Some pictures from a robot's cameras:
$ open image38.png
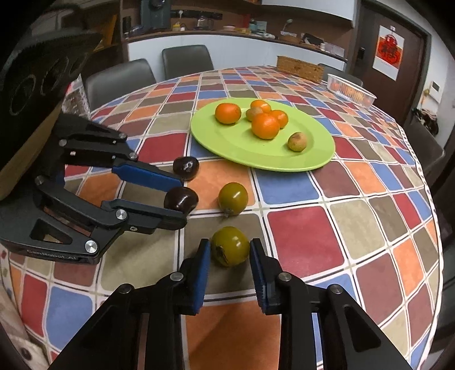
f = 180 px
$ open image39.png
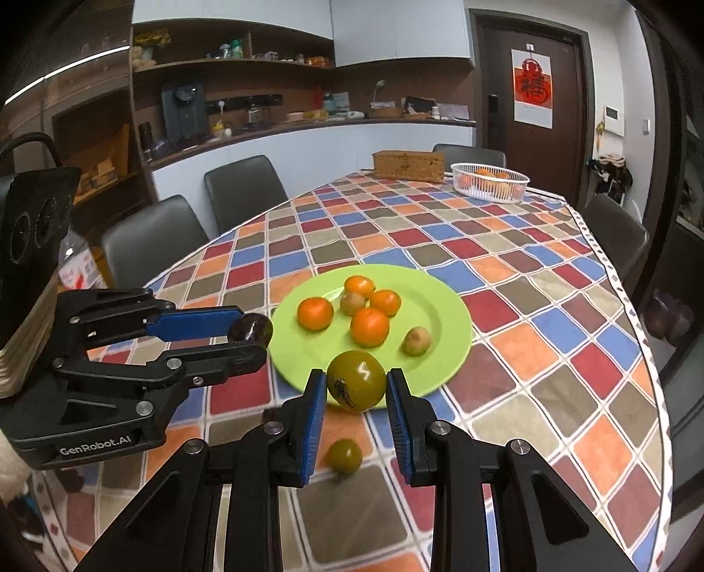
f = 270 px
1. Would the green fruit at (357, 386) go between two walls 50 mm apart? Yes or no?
yes
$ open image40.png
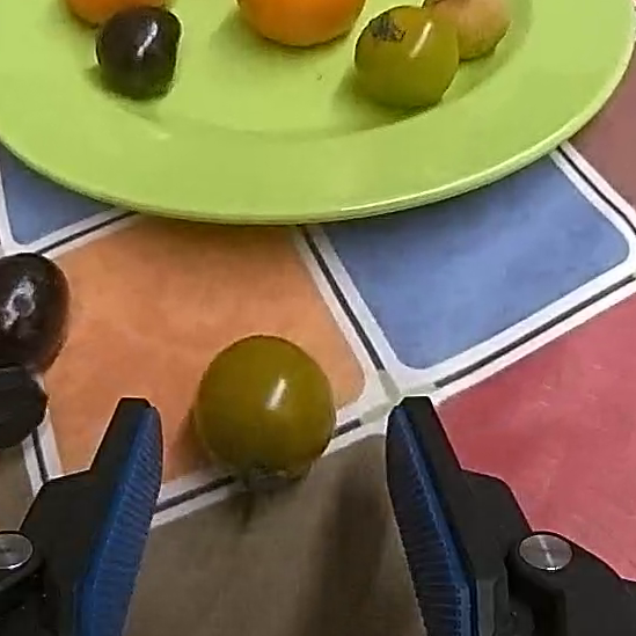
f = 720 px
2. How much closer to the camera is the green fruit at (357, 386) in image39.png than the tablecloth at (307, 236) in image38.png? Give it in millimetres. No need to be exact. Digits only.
35
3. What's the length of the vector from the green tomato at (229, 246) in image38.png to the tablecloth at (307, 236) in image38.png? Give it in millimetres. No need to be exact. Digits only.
80
